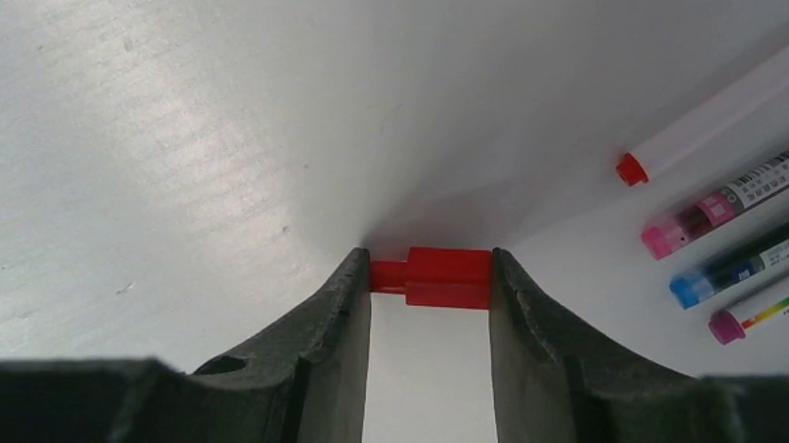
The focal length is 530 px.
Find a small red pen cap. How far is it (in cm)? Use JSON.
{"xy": [437, 277], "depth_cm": 13.7}
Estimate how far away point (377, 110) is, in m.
0.131
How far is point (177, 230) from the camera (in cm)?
13.7
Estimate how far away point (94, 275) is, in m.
0.138
